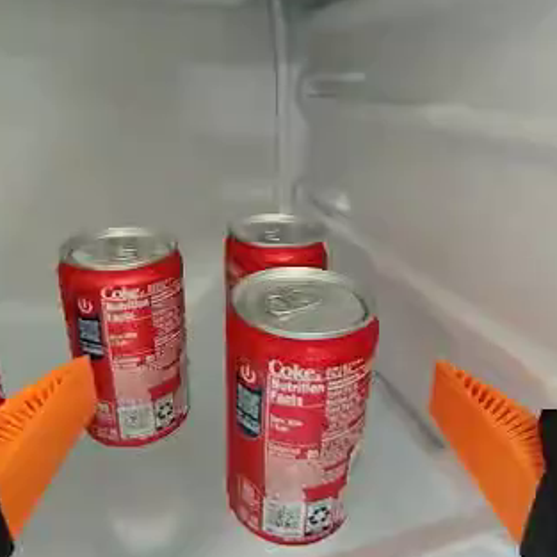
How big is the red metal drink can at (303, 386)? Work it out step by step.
Physical size ≈ 11.2 cm
Endpoints: (303, 269), (303, 543)
Size in pixels = 543 − 269 = 274 px
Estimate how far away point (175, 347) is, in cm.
21.1
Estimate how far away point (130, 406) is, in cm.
20.7
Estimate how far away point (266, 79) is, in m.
0.339
